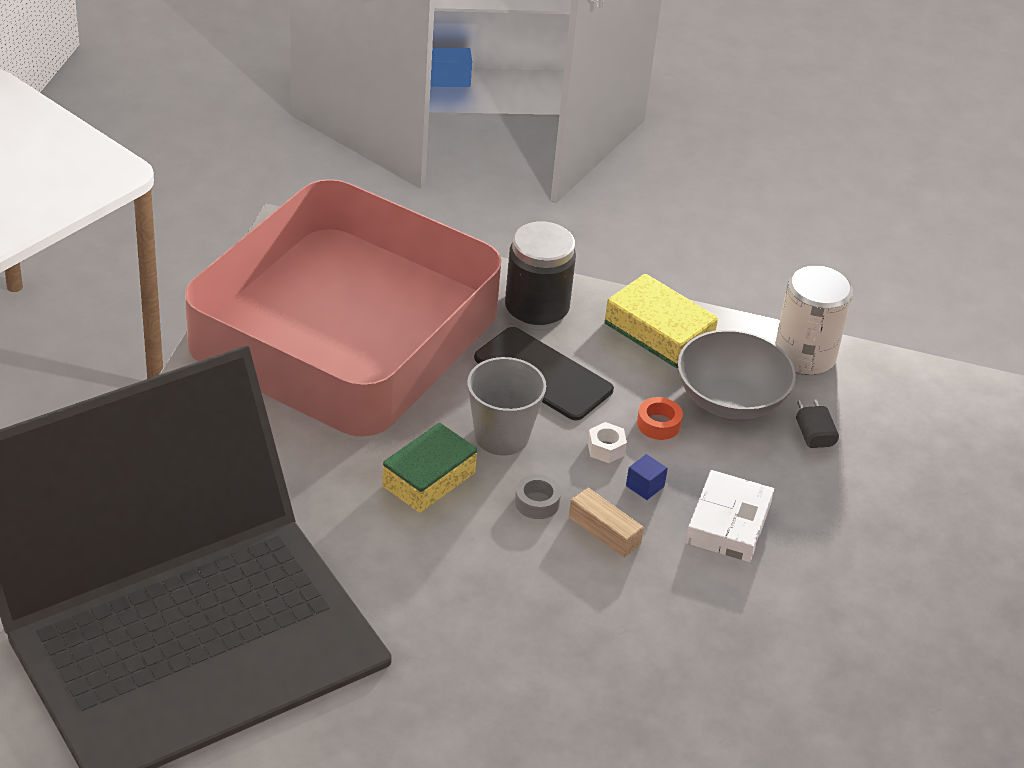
Q: The charger near [817, 426] — depth? Reply in plain English.
A: Seen from the camera, the charger near [817, 426] lies at a depth of 2.18 metres.
Q: The can near [814, 318] is how far from the camera? Reply in plain English.
A: The camera sees the can near [814, 318] at a depth of 2.21 metres.
Q: Quick one: the laptop near [166, 570] nearer the lens than the spot at [924, 198]? (Y/N)
A: Y
Q: Depth reading at the block near [606, 522]? Reply in plain English.
A: The camera is separated from the block near [606, 522] by 2.04 metres.
